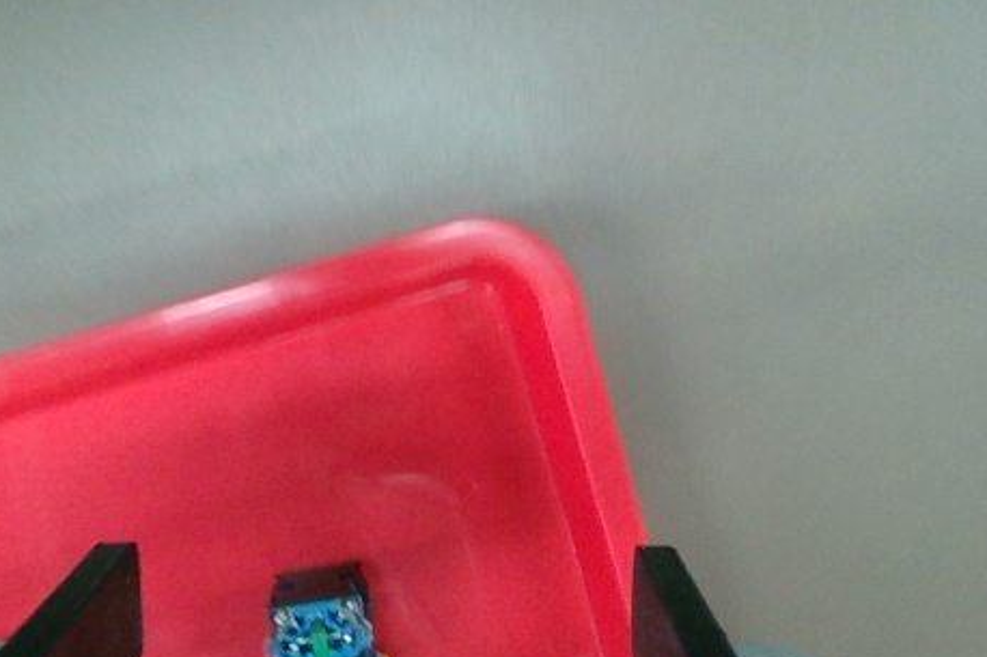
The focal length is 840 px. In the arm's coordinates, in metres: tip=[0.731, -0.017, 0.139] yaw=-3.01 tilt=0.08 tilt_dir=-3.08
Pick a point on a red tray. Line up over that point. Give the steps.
Red tray: at (388, 406)
Where the gripper would land: (381, 380)
Offset right in the picture ≈ 0.003 m
Offset up in the picture ≈ -0.009 m
Picture right, in the arm's axes = (cos(yaw), sin(yaw)) = (cos(-3.01), sin(-3.01)) = (-0.991, -0.131)
Picture up, in the arm's axes = (-sin(yaw), cos(yaw)) = (0.131, -0.991)
Move = offset right × picture right + offset up × picture up = 0.003 × (-0.991, -0.131) + (-0.009) × (0.131, -0.991) = (-0.004, 0.009) m
New position = tip + move = (0.731, -0.017) + (-0.004, 0.009) = (0.727, -0.008) m
Length of the move = √((-0.004)² + 0.009²) = 0.010 m
Lined up to begin with (within 0.02 m)? 0.010 < 0.02, so yes
